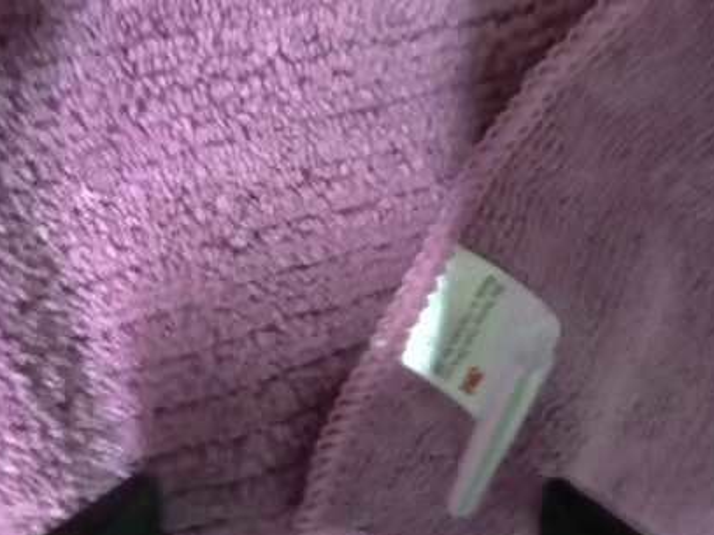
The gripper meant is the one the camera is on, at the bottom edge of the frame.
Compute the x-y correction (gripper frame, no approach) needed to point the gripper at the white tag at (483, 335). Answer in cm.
It's 2.5 cm right and 2.5 cm up.
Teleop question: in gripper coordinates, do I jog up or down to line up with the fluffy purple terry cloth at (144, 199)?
Go up.
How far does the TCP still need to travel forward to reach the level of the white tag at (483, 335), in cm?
1.9 cm.
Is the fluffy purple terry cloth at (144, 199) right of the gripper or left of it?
Left!
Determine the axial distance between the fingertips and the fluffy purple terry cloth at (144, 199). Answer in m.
Close to 0.012 m.
